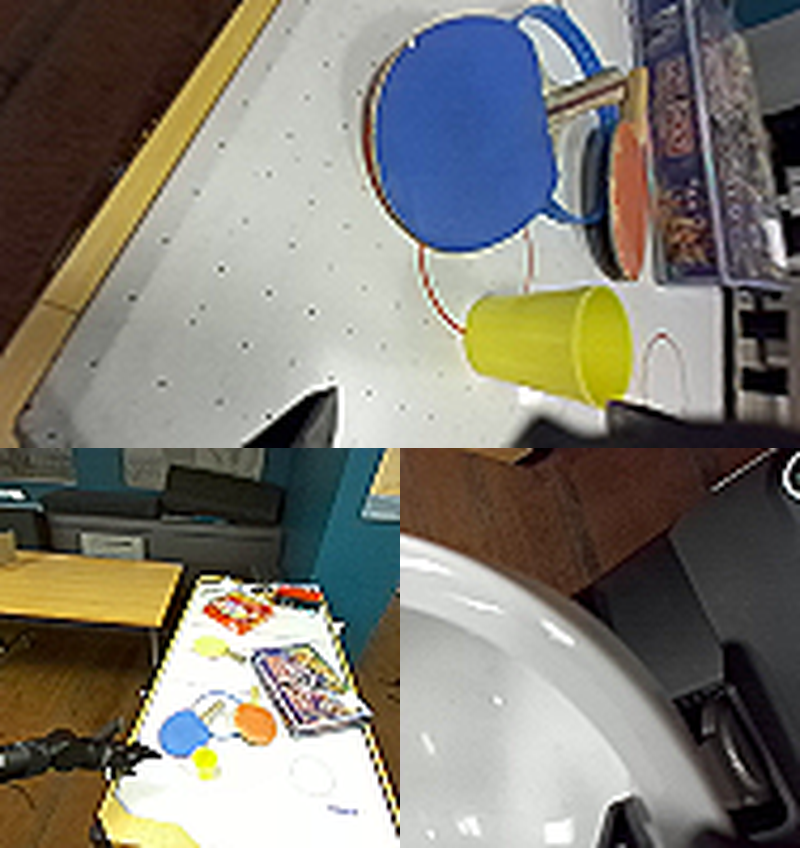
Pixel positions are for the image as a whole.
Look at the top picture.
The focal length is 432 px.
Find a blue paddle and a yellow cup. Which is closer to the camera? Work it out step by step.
Blue paddle: pixel (464, 131), depth ~ 29.0 cm
Yellow cup: pixel (550, 345), depth ~ 24.5 cm
Depths: 24.5 < 29.0
Closer: yellow cup
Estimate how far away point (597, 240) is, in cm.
43.5
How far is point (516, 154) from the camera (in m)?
0.318
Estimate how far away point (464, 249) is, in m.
0.294
